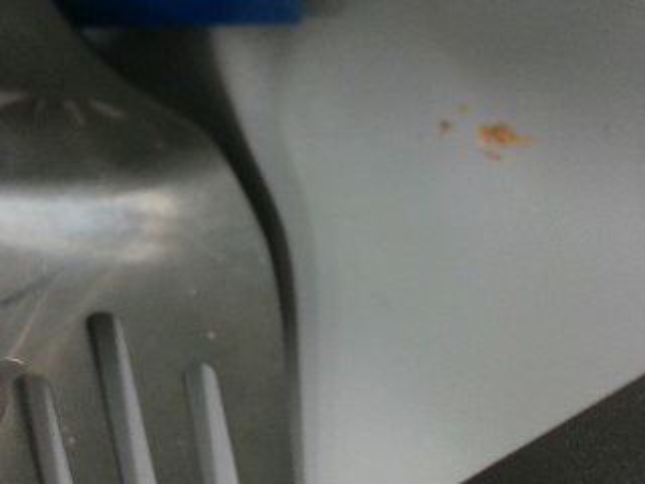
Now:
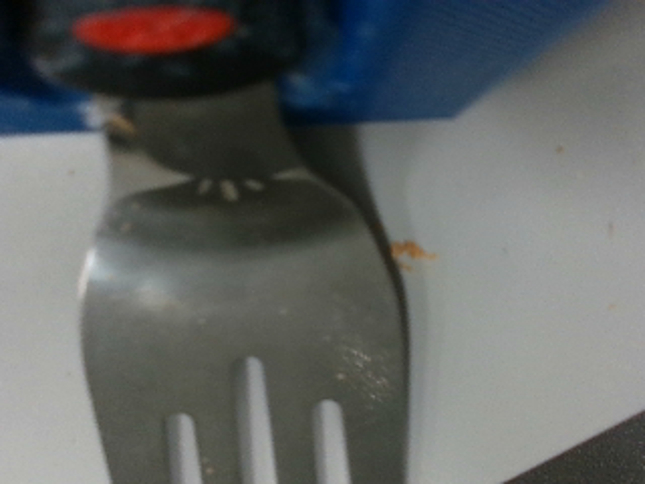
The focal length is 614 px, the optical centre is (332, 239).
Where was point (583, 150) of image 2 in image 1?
out of view
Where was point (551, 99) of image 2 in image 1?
out of view
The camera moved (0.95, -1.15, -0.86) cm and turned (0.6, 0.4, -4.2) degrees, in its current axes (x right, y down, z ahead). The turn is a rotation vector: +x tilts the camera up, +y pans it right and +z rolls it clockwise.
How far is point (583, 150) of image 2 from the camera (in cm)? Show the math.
Match in image 1: out of view, so can't triangulate
Estimated depth ≈ 7.8 cm
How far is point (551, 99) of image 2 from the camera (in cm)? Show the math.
Match in image 1: out of view, so can't triangulate
Estimated depth ≈ 7.6 cm
